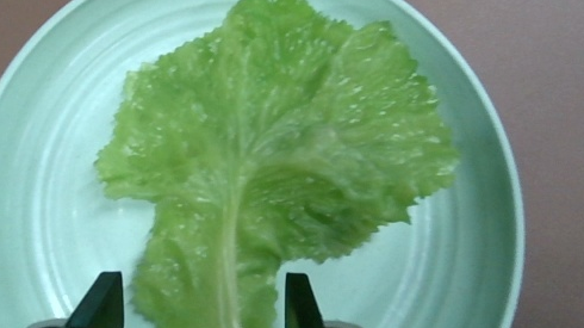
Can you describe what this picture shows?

A frilly green lettuce-like leaf lies on a round, pale mint plate on a brownish surface, with two black gripper jaws at the bottom edge.

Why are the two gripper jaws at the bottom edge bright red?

The two gripper jaws are black, not bright red.

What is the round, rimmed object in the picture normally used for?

It is a plate, which is normally used for holding or serving food.

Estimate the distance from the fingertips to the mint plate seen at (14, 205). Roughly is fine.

3 inches

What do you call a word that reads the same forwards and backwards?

It is called a palindrome.

